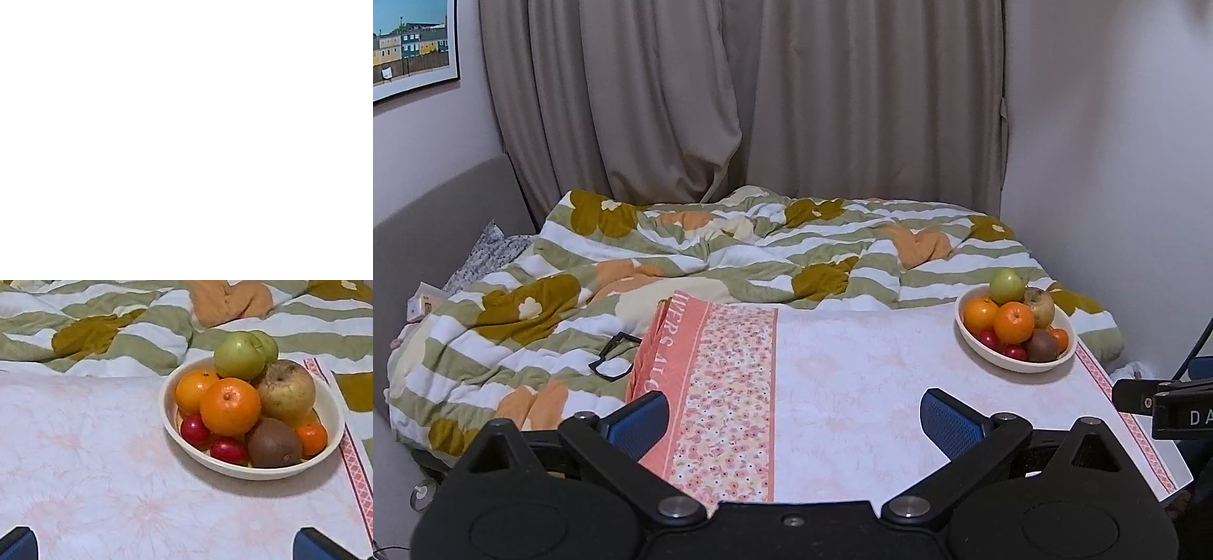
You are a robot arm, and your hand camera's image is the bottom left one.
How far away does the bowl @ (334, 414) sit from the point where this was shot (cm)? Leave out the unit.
49.3
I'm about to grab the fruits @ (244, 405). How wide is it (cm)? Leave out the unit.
6.0
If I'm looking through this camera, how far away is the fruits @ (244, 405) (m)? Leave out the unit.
0.438
